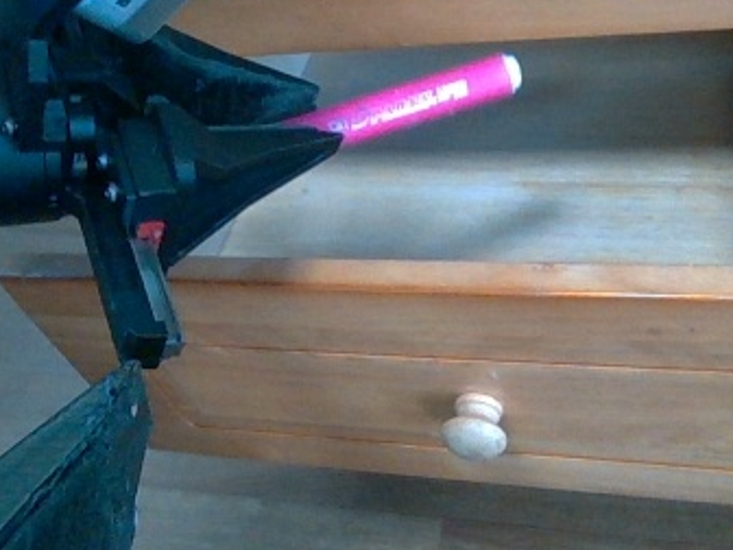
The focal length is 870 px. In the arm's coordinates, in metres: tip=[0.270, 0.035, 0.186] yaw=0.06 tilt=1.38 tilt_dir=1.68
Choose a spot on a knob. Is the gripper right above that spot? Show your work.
Knob: pixel (474, 426)
Spot straight below the gripper: below the image
Offset right in the image ≈ -0.033 m
Offset up in the image ≈ 0.119 m
Image right, in the arm's axes = (cos(yaw), sin(yaw)) = (cos(0.06), sin(0.06)) = (0.998, 0.060)
Image up, in the arm's axes = (-sin(yaw), cos(yaw)) = (-0.060, 0.998)
Move = offset right × image right + offset up × image up = -0.033 × (0.998, 0.060) + 0.119 × (-0.060, 0.998) = (-0.040, 0.117) m
Goal = tip + move = (0.270, 0.035) + (-0.040, 0.117) = (0.230, 0.152) m
Length of the move = √((-0.040)² + 0.117²) = 0.124 m
Lined up (within 0.02 m)? 0.124 ≥ 0.02, so no
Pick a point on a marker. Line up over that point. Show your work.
Marker: pixel (415, 97)
Spot straight below the gripper: below the image
Offset right in the image ≈ -0.033 m
Offset up in the image ≈ 0.192 m
Image right, in the arm's axes = (cos(yaw), sin(yaw)) = (cos(0.06), sin(0.06)) = (0.998, 0.060)
Image up, in the arm's axes = (-sin(yaw), cos(yaw)) = (-0.060, 0.998)
Move = offset right × image right + offset up × image up = -0.033 × (0.998, 0.060) + 0.192 × (-0.060, 0.998) = (-0.044, 0.190) m
Goal = tip + move = (0.270, 0.035) + (-0.044, 0.190) = (0.226, 0.225) m
Length of the move = √((-0.044)² + 0.190²) = 0.195 m
Already lined up (within 0.02 m)? 0.195 ≥ 0.02, so no
